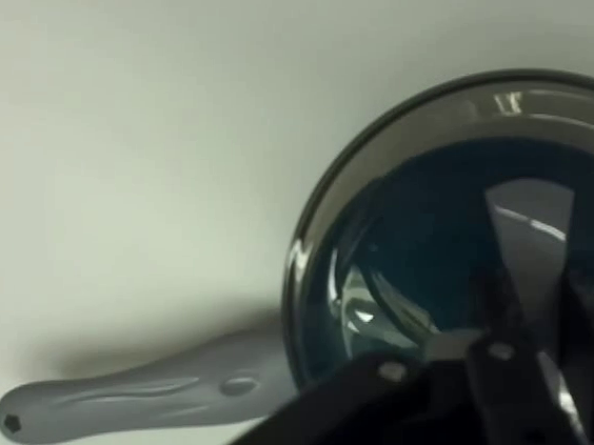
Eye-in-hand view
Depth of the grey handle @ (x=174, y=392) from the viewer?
roughly 23.3 cm
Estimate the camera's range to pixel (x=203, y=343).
roughly 23.6 cm
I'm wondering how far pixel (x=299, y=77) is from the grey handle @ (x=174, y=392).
roughly 10.1 cm
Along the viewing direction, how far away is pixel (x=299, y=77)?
roughly 23.3 cm
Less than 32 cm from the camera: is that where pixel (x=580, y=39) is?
yes
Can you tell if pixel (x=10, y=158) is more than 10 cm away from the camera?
yes
